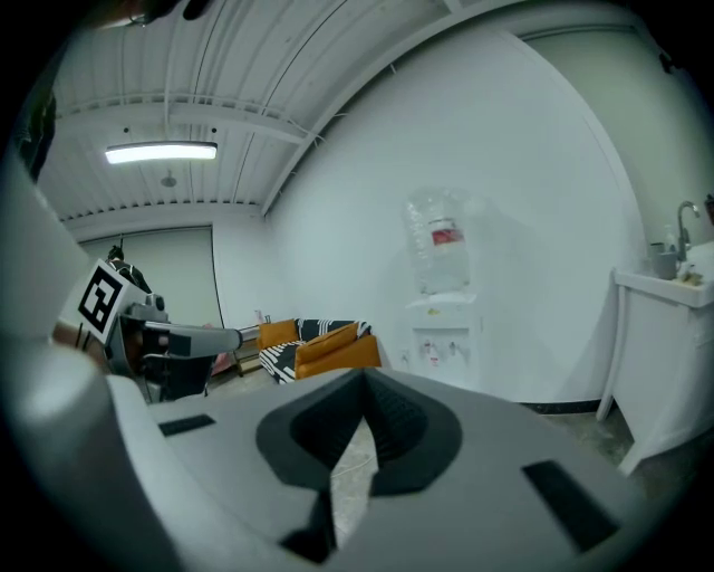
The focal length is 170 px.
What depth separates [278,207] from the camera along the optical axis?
2378 millimetres

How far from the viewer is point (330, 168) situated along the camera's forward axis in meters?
1.374

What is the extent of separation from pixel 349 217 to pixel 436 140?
824mm

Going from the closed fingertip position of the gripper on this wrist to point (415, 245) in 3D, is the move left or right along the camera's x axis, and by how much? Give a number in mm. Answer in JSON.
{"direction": "right", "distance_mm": 232}

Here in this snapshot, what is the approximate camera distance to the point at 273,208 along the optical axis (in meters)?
2.537

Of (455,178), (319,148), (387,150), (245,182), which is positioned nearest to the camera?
(455,178)

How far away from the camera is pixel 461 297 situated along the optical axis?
21.52 inches

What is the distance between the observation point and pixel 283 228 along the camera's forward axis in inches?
90.18

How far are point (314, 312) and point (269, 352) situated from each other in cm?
70.8

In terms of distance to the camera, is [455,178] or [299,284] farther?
[299,284]

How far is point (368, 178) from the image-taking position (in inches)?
43.70

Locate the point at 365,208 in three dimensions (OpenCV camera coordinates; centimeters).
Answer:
(3.1, -56.5, 118.4)

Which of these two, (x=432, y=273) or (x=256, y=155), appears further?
(x=256, y=155)

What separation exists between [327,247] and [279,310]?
178.2cm

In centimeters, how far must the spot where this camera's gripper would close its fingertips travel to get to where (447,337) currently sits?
58.5

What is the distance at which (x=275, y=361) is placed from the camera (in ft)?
4.827

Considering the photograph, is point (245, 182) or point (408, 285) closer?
point (408, 285)

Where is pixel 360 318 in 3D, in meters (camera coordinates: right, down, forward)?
(-0.002, 0.297, 1.443)

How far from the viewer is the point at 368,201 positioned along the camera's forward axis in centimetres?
115.1

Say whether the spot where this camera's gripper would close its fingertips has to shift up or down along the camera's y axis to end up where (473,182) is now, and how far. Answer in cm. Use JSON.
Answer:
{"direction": "up", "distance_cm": 56.1}

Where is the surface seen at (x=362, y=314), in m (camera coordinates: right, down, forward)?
(0.008, 0.253, 1.418)

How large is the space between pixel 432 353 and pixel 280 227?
2608mm

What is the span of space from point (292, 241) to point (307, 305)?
33.99 inches

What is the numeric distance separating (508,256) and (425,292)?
0.451 meters

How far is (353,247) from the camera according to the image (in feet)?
4.425

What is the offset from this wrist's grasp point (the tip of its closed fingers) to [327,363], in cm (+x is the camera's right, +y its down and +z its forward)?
(-20.9, 45.3, 90.6)

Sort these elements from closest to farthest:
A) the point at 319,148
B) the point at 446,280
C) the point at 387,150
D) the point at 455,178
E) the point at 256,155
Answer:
the point at 446,280
the point at 455,178
the point at 387,150
the point at 319,148
the point at 256,155
